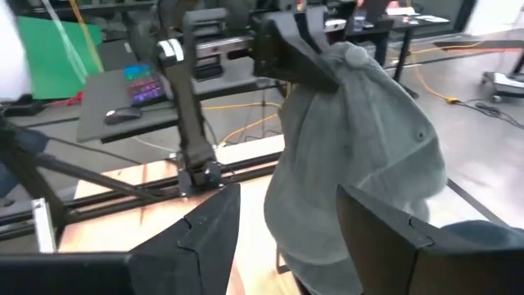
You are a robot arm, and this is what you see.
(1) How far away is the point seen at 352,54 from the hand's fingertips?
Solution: 14.0 centimetres.
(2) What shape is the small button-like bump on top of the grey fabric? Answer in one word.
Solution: Round
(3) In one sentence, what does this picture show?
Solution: A black robot gripper holds up a piece of grey fabric, which looks like a cap, above a light wooden surface in a workspace.
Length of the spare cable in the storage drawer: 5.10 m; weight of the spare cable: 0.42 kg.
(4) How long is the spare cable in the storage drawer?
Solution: The spare cable is 5.10 m long.
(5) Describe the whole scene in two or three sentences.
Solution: A grey cloth item that looks like a cap hangs from a black robot gripper, with the dark fingers of another gripper in the foreground. Below it is a light wooden surface with black rails along it. Behind are a dark desk with a mouse and a lit keyboard, a green panel, and orange cables on a grey floor.
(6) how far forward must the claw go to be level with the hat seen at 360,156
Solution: 9.8 centimetres.
